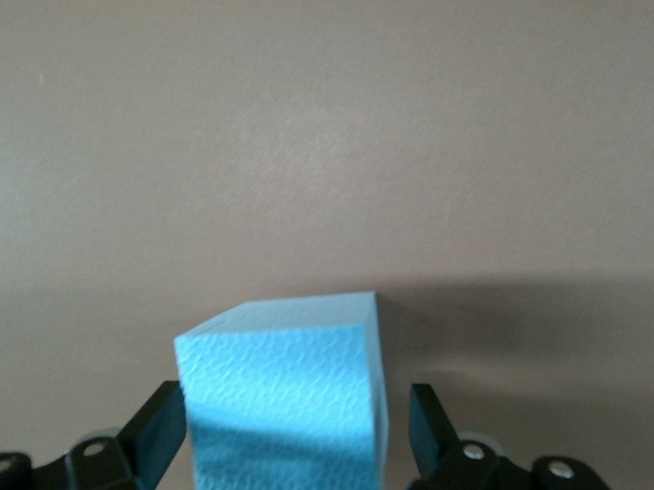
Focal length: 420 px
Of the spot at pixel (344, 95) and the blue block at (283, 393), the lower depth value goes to the blue block at (283, 393).
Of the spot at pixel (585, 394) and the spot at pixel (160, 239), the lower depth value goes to the spot at pixel (585, 394).
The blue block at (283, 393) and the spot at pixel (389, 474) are 8.3cm apart.
